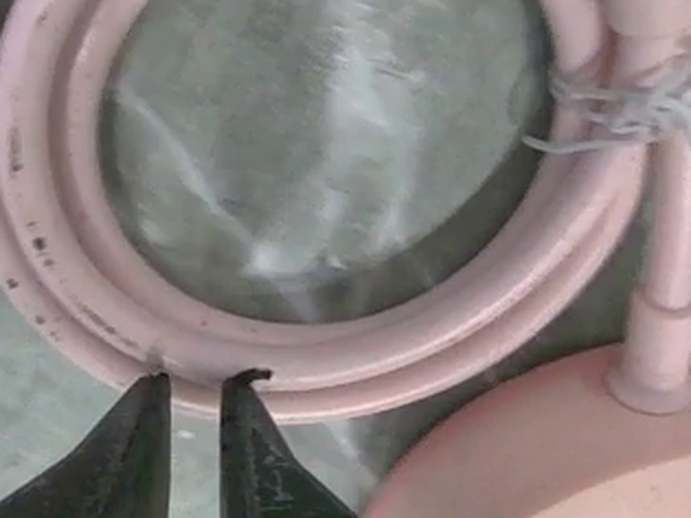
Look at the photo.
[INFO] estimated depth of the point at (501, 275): 15.2cm
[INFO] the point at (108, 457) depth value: 10.4cm
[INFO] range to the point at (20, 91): 11.7cm
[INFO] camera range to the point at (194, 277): 14.9cm
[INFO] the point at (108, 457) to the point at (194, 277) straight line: 4.9cm
